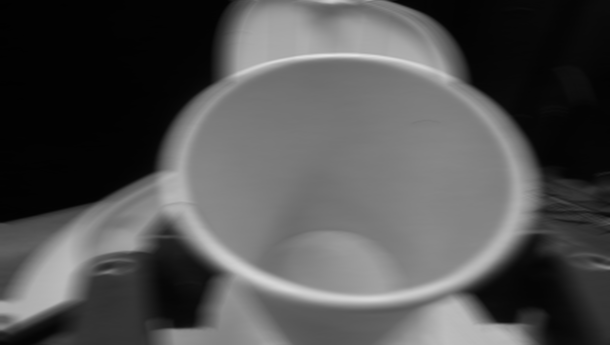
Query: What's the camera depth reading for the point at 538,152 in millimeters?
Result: 1604 millimetres
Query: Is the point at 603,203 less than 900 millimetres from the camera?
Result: no
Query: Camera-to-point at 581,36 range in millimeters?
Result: 1152 millimetres
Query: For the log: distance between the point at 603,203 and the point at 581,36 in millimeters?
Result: 987 millimetres
